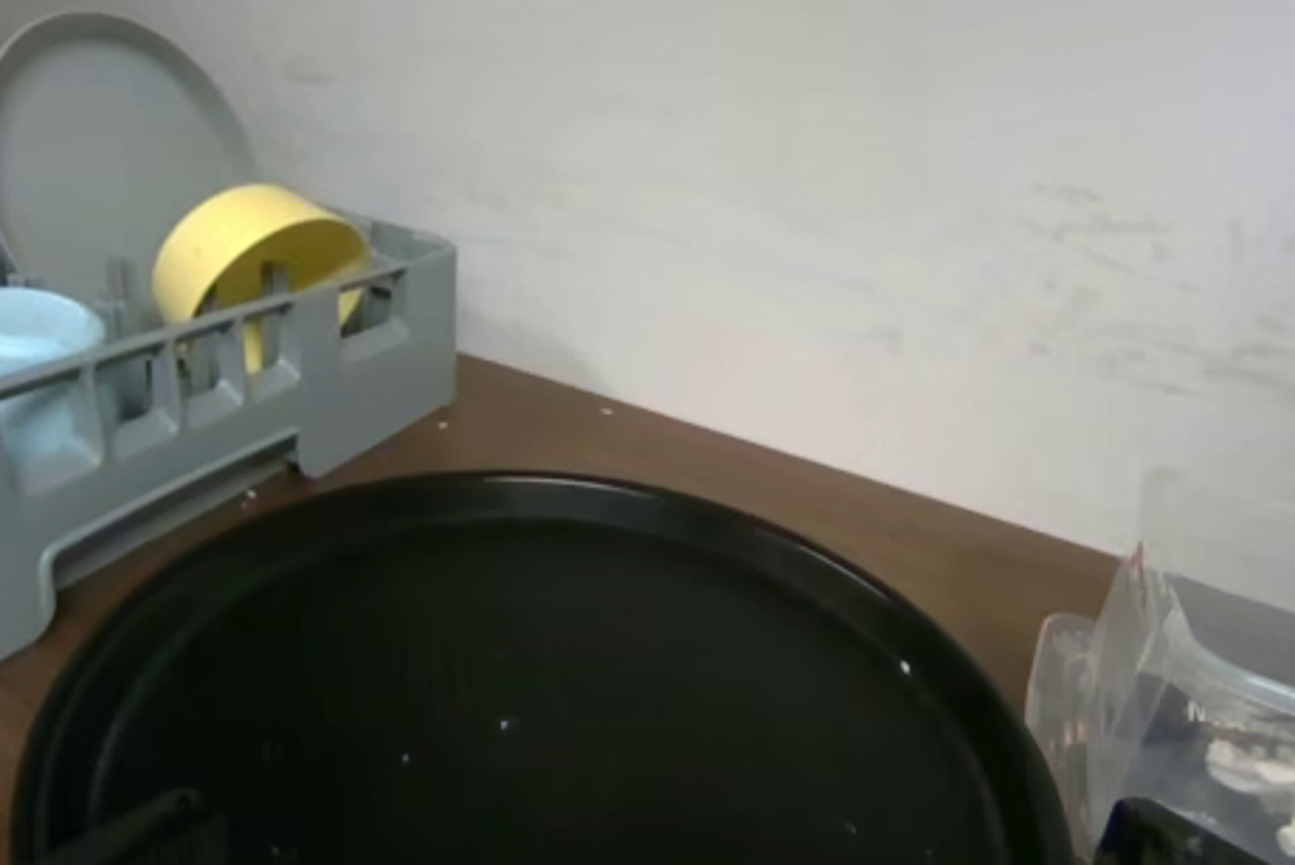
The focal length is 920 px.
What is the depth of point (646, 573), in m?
0.464
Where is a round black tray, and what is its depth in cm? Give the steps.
Position in the image: (617, 770)
Opposite edges: (32, 741), (1032, 744)
Span in pixels = √((1032 - 32)² + (744 - 741)²) = 1000 px
Physical span ≈ 35.8 cm
Depth = focal length × physical span / span in pixels = 920 × 35.8 / 1000 = 32.9 cm
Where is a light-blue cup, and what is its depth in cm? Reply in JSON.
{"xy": [4, 328], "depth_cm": 35.0}
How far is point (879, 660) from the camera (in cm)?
43.0
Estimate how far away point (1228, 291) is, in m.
0.508
